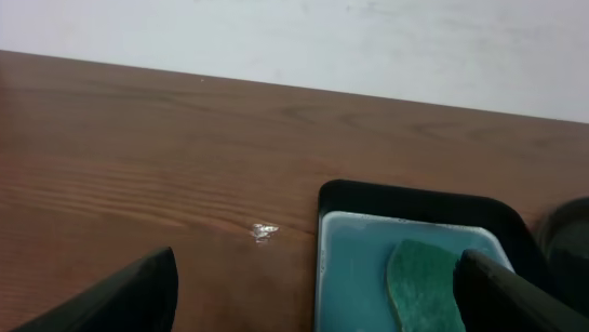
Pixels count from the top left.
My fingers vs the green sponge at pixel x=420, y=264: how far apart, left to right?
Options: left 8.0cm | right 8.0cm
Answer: right 8.0cm
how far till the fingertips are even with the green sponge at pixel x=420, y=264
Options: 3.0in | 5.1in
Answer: 5.1in
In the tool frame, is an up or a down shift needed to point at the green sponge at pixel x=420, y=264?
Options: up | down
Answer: down
